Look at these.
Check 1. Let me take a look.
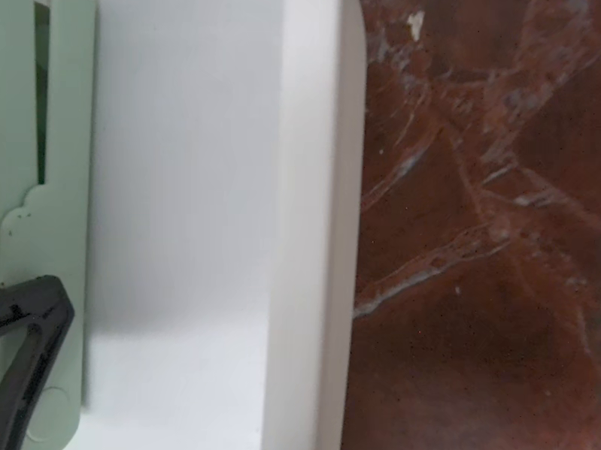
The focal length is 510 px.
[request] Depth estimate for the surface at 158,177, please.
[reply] ~158 mm
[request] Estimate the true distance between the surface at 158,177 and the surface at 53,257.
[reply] ~41 mm
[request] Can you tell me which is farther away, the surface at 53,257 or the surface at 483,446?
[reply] The surface at 53,257
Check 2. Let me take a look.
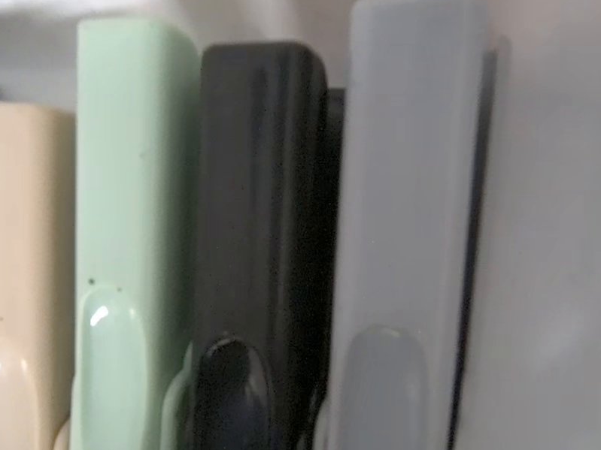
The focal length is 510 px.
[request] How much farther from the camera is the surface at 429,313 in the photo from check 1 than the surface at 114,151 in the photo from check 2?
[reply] 40 mm
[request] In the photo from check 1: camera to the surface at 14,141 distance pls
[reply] ~149 mm
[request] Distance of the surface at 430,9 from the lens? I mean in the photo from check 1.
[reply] ~134 mm
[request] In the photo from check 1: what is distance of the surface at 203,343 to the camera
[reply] ~153 mm
